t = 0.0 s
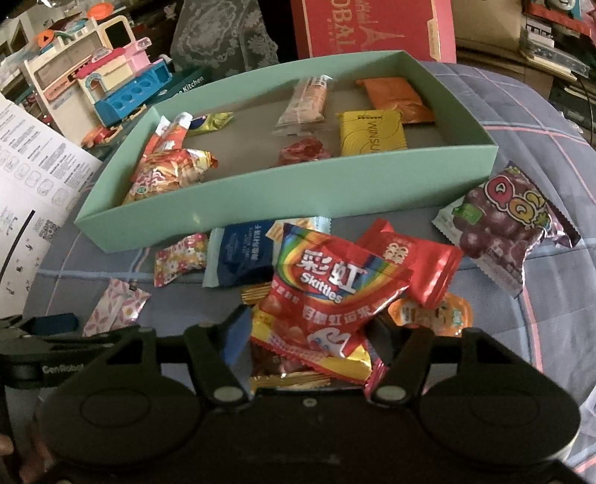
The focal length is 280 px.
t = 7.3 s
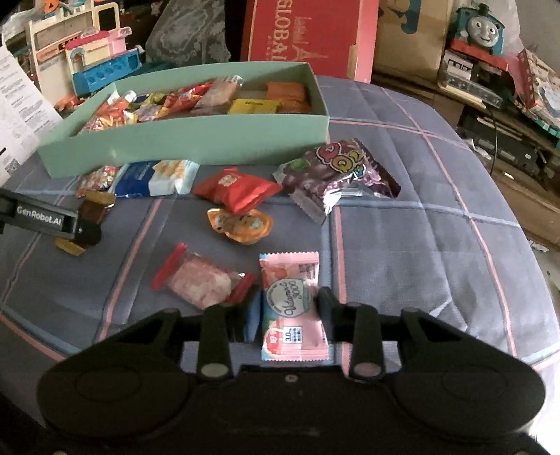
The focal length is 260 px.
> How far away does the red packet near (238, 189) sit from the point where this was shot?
Depth: 0.21 m.
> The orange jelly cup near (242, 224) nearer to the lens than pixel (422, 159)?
yes
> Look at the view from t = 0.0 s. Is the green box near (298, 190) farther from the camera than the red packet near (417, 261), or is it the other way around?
That would be the green box.
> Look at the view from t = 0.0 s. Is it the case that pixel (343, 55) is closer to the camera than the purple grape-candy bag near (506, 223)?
no
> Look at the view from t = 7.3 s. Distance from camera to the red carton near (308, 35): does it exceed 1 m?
no
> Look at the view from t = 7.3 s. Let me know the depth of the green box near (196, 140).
0.24 m.
